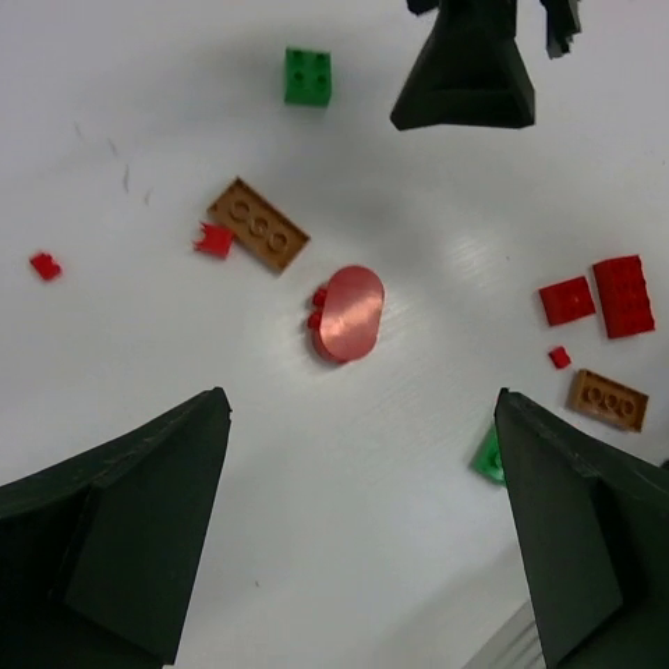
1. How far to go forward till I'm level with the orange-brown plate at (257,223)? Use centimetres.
approximately 21.4 centimetres
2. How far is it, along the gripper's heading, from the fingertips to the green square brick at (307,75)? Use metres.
approximately 0.297 metres
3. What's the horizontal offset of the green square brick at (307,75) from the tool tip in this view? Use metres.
left 0.044 metres
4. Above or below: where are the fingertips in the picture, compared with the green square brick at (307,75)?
below
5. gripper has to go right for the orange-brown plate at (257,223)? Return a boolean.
false
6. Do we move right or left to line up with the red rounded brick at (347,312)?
left
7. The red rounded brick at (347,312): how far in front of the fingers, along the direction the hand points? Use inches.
approximately 6.1 inches
